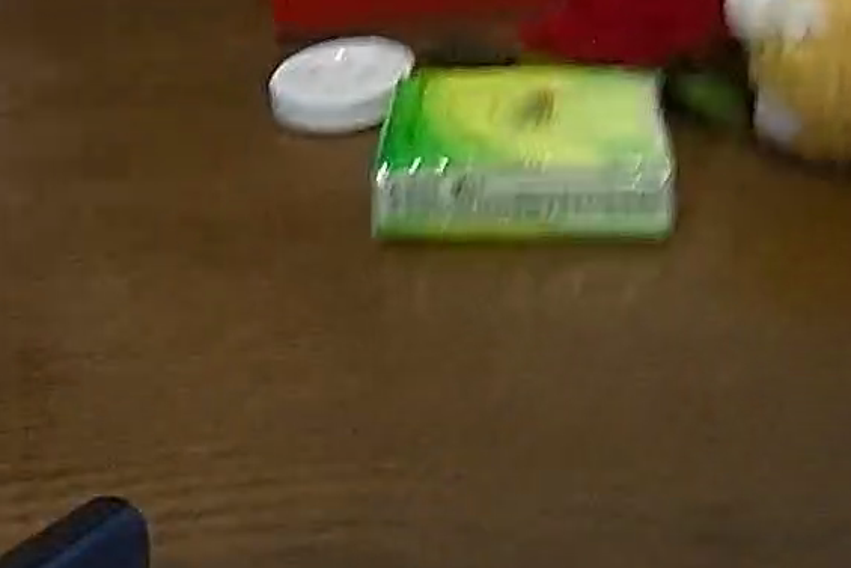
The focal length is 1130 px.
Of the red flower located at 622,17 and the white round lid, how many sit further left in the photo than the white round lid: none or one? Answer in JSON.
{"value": "none"}
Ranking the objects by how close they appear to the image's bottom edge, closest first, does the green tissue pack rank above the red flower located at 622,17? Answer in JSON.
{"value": "yes"}
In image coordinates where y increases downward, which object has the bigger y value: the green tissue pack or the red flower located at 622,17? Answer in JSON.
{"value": "the green tissue pack"}
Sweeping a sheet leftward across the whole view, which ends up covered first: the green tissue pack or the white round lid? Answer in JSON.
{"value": "the green tissue pack"}
